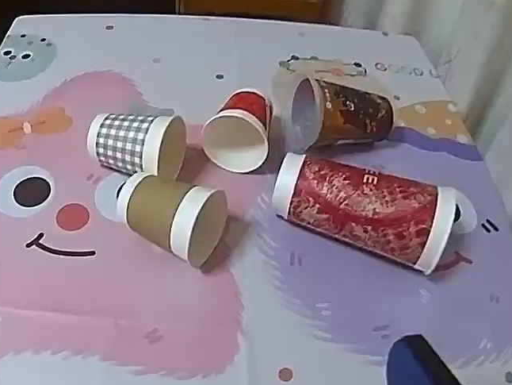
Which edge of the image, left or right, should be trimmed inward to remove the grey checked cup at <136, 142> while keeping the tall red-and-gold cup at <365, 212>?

left

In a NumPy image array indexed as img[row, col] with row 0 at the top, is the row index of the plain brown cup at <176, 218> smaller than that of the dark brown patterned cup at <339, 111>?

no

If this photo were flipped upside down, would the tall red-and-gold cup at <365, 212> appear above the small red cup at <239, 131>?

yes

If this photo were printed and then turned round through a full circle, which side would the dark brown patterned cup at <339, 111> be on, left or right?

right

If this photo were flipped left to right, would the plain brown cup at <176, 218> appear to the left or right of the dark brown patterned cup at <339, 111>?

right

